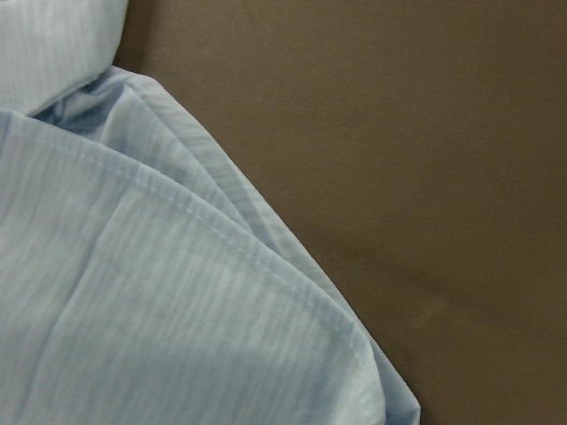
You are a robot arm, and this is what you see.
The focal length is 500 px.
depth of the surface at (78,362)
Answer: I'd say 17 cm.
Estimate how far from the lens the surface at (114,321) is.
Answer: Approximately 17 cm.
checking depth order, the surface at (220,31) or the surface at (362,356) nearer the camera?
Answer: The surface at (362,356), by the look of it.
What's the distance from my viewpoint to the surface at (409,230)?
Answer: Roughly 16 cm.
